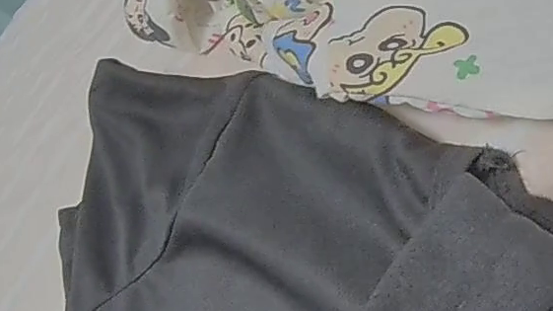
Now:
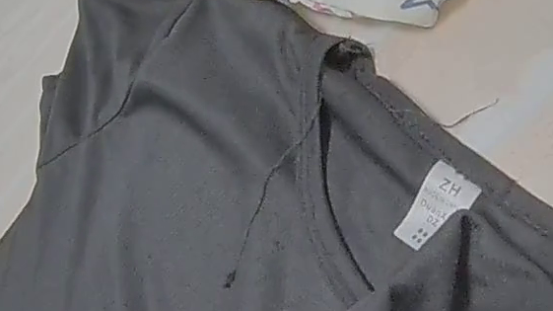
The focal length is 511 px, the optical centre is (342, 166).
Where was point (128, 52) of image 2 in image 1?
[161, 179]
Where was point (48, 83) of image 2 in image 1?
[66, 218]
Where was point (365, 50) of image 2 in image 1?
[507, 161]
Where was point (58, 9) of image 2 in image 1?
[68, 122]
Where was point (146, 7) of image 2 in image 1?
[175, 118]
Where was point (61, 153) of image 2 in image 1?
[93, 310]
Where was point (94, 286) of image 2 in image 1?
out of view
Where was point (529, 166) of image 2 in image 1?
out of view
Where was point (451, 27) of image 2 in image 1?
out of view
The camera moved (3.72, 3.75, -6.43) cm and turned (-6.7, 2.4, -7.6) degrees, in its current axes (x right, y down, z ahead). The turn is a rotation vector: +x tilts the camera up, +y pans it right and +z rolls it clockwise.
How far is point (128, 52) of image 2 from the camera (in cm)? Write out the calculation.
In image 1: (161, 179)
Lens distortion: too large to triangulate
Depth ~ 32.1 cm
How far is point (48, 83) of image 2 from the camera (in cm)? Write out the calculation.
In image 1: (66, 218)
Lens distortion: too large to triangulate
Depth ~ 35.6 cm
